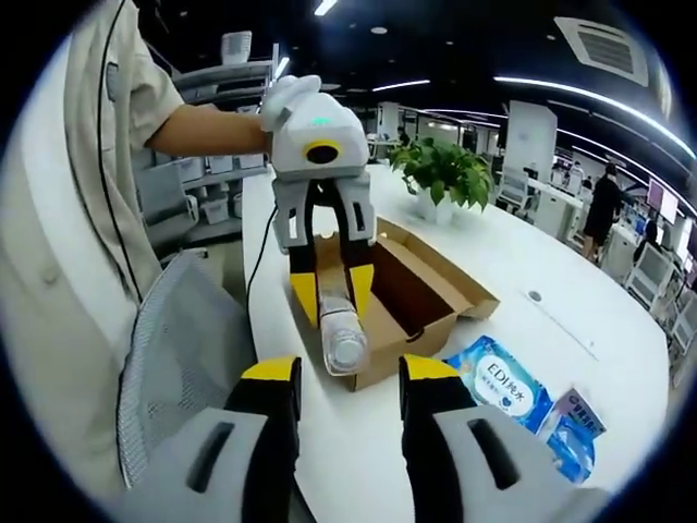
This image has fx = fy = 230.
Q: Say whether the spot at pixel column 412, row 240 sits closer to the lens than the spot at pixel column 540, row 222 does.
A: yep
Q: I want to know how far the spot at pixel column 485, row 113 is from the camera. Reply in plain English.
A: Depth: 432 centimetres.
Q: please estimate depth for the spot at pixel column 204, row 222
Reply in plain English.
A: It's roughly 227 centimetres from the lens.
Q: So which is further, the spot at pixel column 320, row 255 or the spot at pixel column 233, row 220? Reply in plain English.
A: The farther one is the spot at pixel column 233, row 220.
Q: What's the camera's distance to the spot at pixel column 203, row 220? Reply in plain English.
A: Approximately 229 centimetres.
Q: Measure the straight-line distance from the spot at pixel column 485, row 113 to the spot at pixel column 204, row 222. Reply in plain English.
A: I get 652 centimetres.
